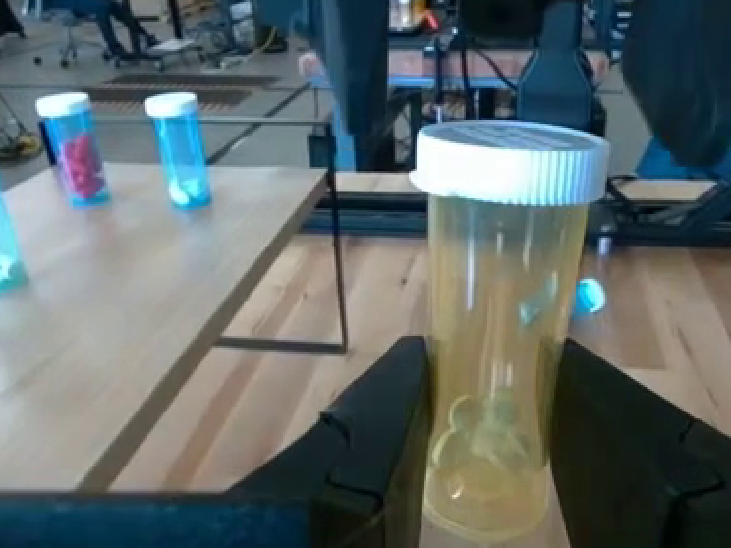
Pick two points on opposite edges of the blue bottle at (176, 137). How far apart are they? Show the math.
Real size ≈ 6.5 cm
Endpoints: (170, 93), (187, 209)
Size in pixels = √((187 - 170)² + (209 - 93)²) = 117 px
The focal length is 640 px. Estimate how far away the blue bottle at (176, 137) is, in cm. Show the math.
Distance = focal length × real size / size in pixels = 640 × 6.5 / 117 = 35.6 cm
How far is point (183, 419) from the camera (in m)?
0.42
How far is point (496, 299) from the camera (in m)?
0.10
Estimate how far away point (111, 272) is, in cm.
30.0
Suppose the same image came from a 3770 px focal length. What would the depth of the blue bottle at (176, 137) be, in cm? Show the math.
Distance = focal length × real size / size in pixels = 3770 × 6.5 / 117 = 209.4 cm
